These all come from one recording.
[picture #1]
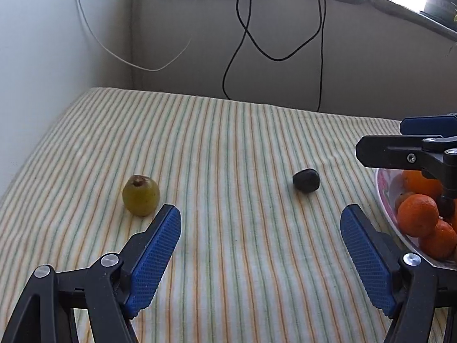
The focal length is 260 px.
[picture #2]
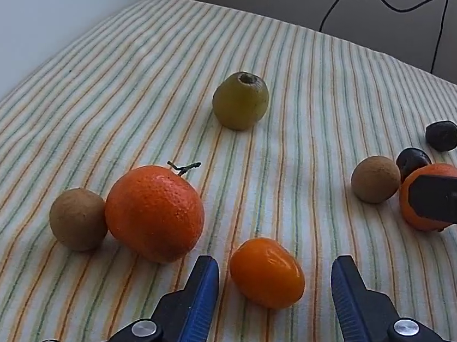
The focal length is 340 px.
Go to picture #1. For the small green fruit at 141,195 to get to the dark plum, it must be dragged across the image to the right.
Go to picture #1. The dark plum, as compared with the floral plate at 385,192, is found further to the left in the image.
